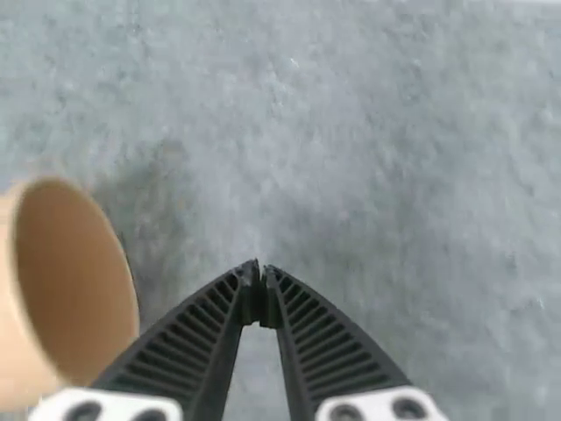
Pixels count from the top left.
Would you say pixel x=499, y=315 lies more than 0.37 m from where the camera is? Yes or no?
No.
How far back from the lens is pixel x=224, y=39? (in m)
About 0.210 m.
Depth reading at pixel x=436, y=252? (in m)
About 0.190 m.
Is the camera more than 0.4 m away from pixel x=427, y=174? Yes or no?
No.
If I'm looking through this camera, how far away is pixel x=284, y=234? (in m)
About 0.185 m.
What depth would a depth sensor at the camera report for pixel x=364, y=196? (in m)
About 0.194 m.
